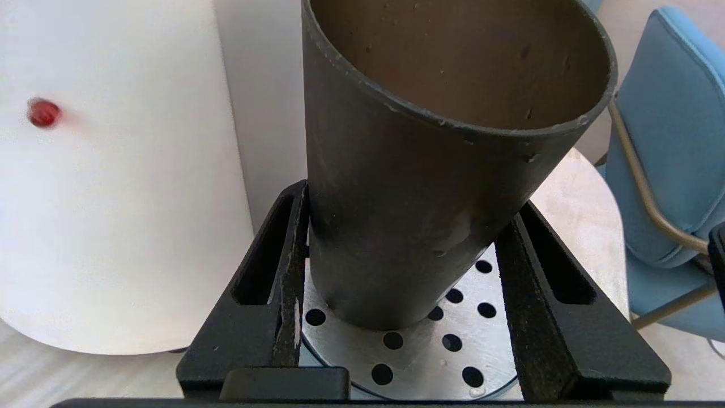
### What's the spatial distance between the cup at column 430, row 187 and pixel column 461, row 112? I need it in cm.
6.7 centimeters.

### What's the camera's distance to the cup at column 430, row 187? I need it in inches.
3.4 inches.

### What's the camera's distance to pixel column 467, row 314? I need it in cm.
16.9 centimeters.

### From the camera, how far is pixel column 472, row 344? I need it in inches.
6.2 inches.

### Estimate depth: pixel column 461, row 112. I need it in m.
0.141 meters.

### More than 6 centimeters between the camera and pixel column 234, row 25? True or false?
True.

